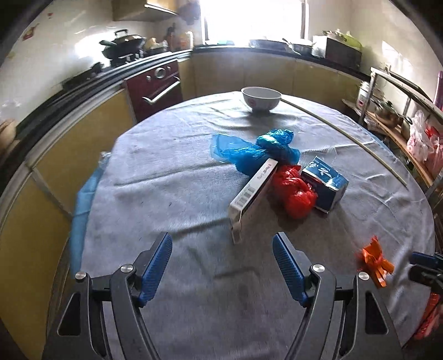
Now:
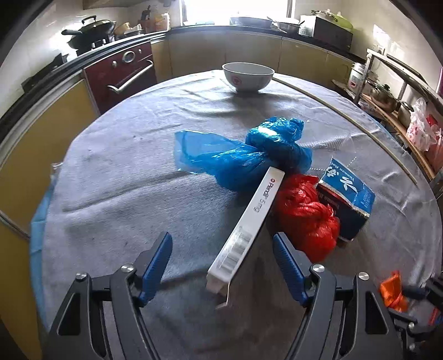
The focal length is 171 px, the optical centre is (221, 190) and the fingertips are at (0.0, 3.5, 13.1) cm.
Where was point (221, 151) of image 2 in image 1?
[239, 148]
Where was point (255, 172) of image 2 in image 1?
[259, 161]
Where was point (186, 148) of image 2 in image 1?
[219, 144]
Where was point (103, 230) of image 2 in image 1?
[151, 197]
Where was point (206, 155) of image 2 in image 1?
[230, 150]
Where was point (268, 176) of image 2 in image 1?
[267, 163]
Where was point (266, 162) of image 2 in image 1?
[267, 155]
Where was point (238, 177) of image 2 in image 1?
[248, 163]
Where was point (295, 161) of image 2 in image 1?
[285, 155]
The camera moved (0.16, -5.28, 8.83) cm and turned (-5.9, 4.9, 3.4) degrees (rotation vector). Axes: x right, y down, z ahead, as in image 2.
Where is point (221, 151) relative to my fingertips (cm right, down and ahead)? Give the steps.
Same point in image 1: (239, 148)
Lens distortion: small
With the camera's turn undone = (239, 148) rotated by (5.9, -4.9, -3.4) degrees = (222, 128)
Parallax in y = 128 - 151 = -23 px
Pixels from centre = 128 - 190 = -62 px
Depth = (focal length * move down - pixels from centre * move ahead) / parallax = (171 * (-5.28) - (-62) * 8.83) / (-23) = (-902.88 - (-547.46)) / (-23) = -355.42 / (-23) = 15.5 cm
Right of the camera = (x - centre x) * depth / focal length = (221 - 221) * 15.5 / 171 = 0.0 cm
Down from the camera = (y - centre y) * depth / focal length = (151 - 190) * 15.5 / 171 = -3.5 cm
From the fingertips = (right, down, depth) - fingertips = (0.0, -3.5, 15.5) - (0.0, 3.5, 13.1) = (0.0, -7.0, 2.4) cm
Between the fingers? no
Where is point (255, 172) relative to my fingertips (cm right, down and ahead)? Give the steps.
Same point in image 1: (259, 161)
Lens distortion: small
With the camera's turn undone = (259, 161) rotated by (5.9, -4.9, -3.4) degrees = (242, 141)
Parallax in y = 141 - 172 = -31 px
Pixels from centre = 141 - 190 = -49 px
Depth = (focal length * move down - pixels from centre * move ahead) / parallax = (171 * (-5.28) - (-49) * 8.83) / (-31) = (-902.88 - (-432.67)) / (-31) = -470.21 / (-31) = 15.2 cm
Right of the camera = (x - centre x) * depth / focal length = (255 - 221) * 15.2 / 171 = 3.0 cm
Down from the camera = (y - centre y) * depth / focal length = (172 - 190) * 15.2 / 171 = -1.6 cm
From the fingertips = (right, down, depth) - fingertips = (3.0, -1.6, 15.2) - (0.0, 3.5, 13.1) = (3.0, -5.1, 2.1) cm
Between the fingers? no
